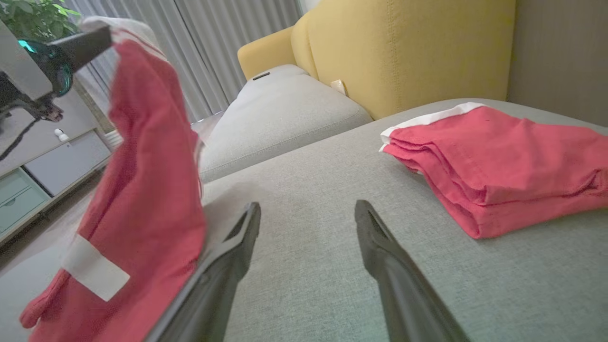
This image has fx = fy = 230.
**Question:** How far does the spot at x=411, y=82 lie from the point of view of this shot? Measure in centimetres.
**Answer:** 52.7 cm from the camera.

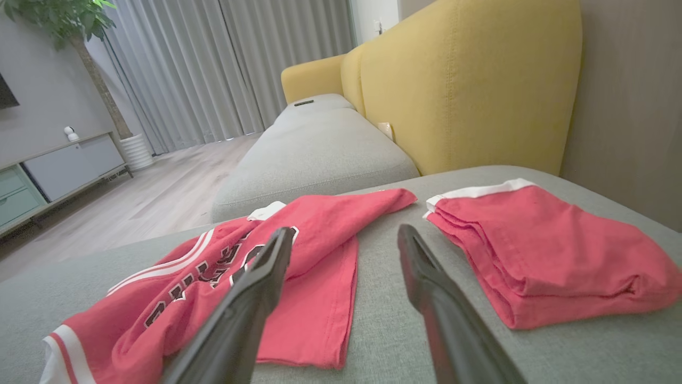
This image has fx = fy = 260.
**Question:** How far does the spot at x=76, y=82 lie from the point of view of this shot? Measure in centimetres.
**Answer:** 255.6 cm from the camera.

